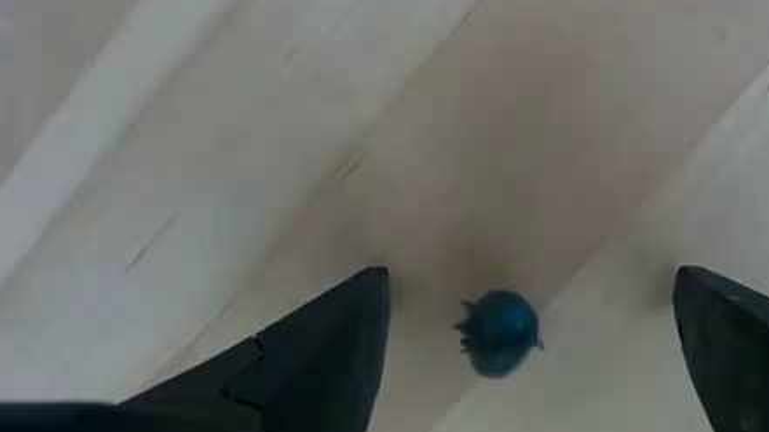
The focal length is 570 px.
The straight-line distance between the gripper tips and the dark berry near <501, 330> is 0.8 cm.
